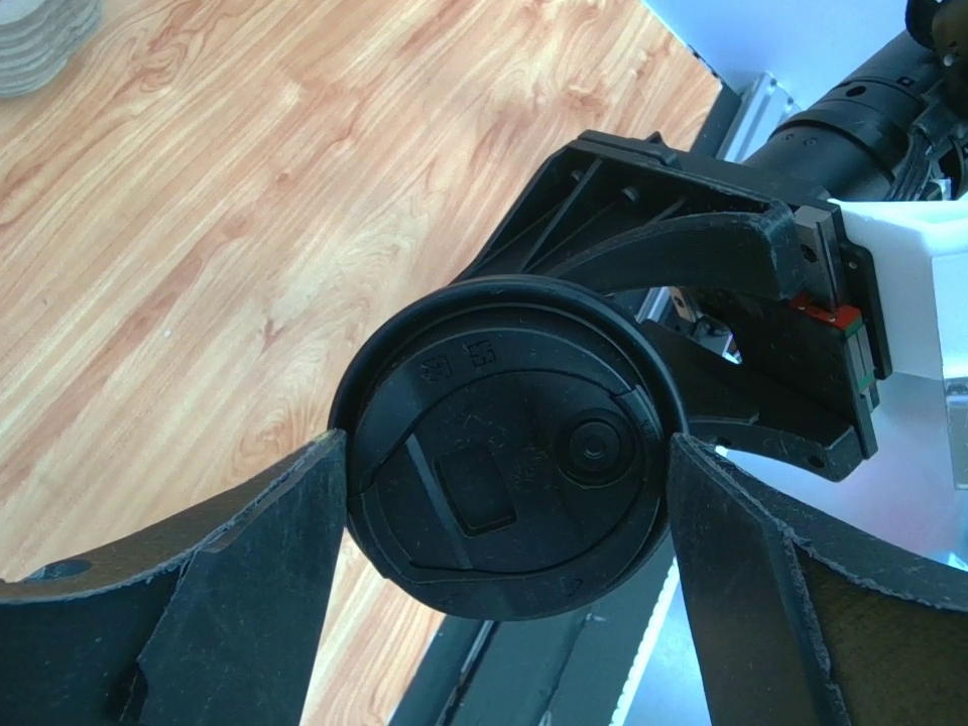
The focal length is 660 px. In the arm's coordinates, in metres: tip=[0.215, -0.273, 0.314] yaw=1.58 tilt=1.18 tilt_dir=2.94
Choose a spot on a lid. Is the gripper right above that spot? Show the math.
Lid: pixel (510, 446)
Where the gripper would land: (509, 452)
Error right in the picture ~ -0.001 m
Error up in the picture ~ 0.001 m
Picture right, in the arm's axes = (cos(yaw), sin(yaw)) = (cos(1.58), sin(1.58)) = (-0.009, 1.000)
Picture up, in the arm's axes = (-sin(yaw), cos(yaw)) = (-1.000, -0.009)
Move = error right * picture right + error up * picture up = -0.001 * (-0.009, 1.000) + 0.001 * (-1.000, -0.009) = (-0.001, -0.001) m
New position = tip + move = (0.215, -0.273) + (-0.001, -0.001) = (0.214, -0.274) m
Distance to move = sqrt((-0.001)**2 + (-0.001)**2) = 0.001 m
Lined up (within 0.02 m)? 0.001 < 0.02, so yes
